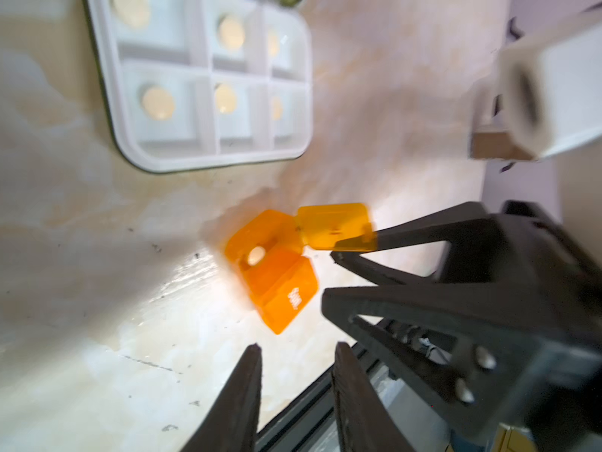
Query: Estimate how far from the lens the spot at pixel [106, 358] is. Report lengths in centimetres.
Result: 10.8 centimetres
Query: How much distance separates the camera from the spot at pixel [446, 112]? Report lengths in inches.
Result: 12.1 inches
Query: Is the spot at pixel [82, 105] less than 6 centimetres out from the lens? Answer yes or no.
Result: No
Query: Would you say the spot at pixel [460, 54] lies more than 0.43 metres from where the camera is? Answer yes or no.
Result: No
